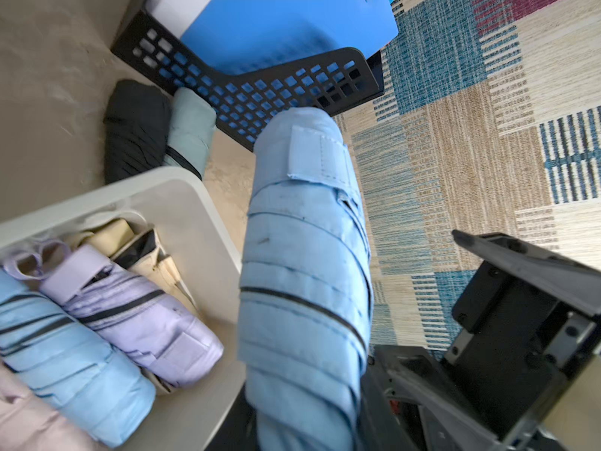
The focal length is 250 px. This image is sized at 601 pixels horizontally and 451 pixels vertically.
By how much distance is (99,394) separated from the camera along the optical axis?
0.203 meters

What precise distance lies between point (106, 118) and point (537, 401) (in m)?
0.451

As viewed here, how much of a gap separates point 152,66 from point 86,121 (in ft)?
0.359

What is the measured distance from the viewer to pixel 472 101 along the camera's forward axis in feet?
1.776

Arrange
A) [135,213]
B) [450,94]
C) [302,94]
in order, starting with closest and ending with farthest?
[135,213]
[302,94]
[450,94]

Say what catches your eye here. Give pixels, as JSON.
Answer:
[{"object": "umbrella", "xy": [302, 273]}]

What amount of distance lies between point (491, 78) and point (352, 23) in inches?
14.96

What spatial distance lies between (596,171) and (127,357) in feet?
2.550

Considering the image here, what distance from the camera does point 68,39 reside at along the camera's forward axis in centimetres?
30.3

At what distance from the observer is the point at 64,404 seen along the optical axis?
0.624 ft

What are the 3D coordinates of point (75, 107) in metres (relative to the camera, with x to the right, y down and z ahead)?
(-0.257, -0.127, 0.298)

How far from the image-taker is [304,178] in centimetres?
8.9

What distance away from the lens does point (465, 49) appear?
532 millimetres

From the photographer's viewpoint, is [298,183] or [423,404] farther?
[423,404]

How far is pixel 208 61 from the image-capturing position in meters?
0.356

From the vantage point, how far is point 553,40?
0.451 metres

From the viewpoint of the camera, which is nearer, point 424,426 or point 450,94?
point 424,426

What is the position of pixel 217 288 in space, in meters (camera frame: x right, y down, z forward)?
(-0.095, 0.068, 0.297)
